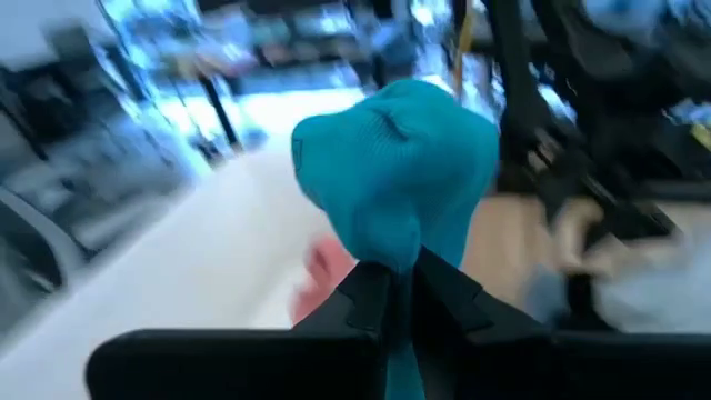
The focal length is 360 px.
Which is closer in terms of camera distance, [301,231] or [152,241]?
[152,241]

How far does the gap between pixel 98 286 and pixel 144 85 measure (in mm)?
3199

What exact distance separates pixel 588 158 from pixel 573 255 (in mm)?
100

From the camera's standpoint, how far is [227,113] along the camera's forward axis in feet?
9.154

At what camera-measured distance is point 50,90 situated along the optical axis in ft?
9.232

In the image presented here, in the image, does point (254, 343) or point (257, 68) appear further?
point (257, 68)

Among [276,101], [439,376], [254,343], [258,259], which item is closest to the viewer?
[254,343]

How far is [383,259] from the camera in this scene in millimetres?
90

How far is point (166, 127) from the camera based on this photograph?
297.6cm

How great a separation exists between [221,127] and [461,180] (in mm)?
2965

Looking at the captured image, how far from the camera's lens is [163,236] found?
0.393 metres

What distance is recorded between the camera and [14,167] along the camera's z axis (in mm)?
2478

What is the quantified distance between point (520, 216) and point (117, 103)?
350.2 centimetres

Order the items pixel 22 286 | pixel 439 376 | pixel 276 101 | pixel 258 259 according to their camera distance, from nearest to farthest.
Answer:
pixel 439 376, pixel 258 259, pixel 22 286, pixel 276 101

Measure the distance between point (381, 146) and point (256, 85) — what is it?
3.023 metres

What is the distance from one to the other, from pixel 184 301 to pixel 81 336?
109mm

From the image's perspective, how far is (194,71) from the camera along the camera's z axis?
2.805m

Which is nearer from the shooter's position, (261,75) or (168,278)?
(168,278)

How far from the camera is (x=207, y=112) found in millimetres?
2854

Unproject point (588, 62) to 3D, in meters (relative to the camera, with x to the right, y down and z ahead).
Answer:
(0.279, -0.173, 0.434)

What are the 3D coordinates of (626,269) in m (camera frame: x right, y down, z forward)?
(0.265, 0.065, 0.353)

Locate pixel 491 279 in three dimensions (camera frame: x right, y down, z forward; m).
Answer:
(0.197, 0.111, 0.532)

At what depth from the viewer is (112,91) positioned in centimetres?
302.0
